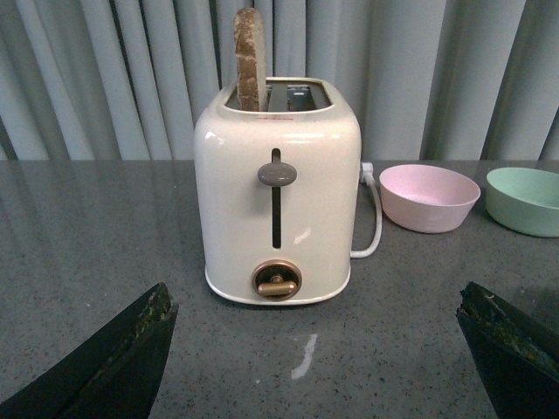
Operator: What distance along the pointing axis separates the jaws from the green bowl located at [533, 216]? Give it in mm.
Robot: approx. 259 millimetres
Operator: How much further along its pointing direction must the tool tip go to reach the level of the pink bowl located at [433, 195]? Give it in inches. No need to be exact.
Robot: approx. 14 inches
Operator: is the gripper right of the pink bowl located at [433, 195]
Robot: nope
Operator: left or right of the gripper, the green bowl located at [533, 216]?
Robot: right
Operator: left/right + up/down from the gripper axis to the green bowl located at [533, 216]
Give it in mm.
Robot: right 278 millimetres, then down 127 millimetres
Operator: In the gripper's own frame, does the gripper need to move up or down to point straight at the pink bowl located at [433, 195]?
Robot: down
